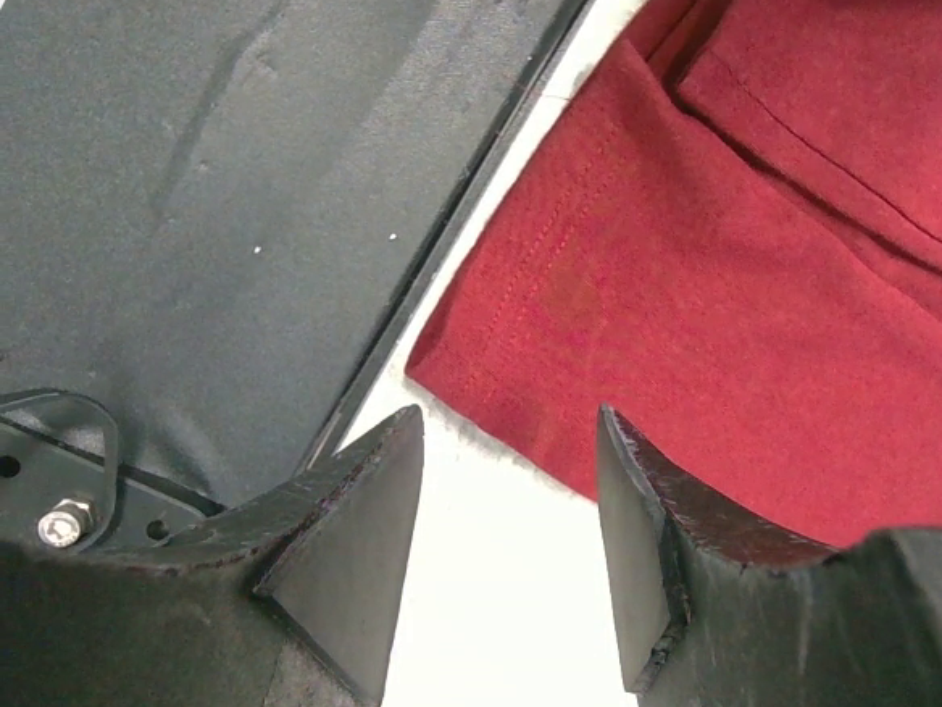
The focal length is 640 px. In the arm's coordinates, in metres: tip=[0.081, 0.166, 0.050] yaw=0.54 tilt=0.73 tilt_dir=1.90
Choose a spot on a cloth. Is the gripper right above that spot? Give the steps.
Cloth: at (762, 247)
Going straight down, the gripper lands at: (486, 383)
Gap right in the picture ≈ 0.087 m
Gap up in the picture ≈ 0.041 m
Picture right, in the arm's axes = (cos(yaw), sin(yaw)) = (cos(0.54), sin(0.54)) = (0.858, 0.514)
Picture up, in the arm's axes = (-sin(yaw), cos(yaw)) = (-0.514, 0.858)
Move = gap right × picture right + gap up × picture up = 0.087 × (0.858, 0.514) + 0.041 × (-0.514, 0.858) = (0.054, 0.080) m
New position = tip + move = (0.081, 0.166) + (0.054, 0.080) = (0.135, 0.246) m
Length of the move = √(0.054² + 0.080²) = 0.097 m
Lined up (within 0.02 m)? 0.097 ≥ 0.02, so no
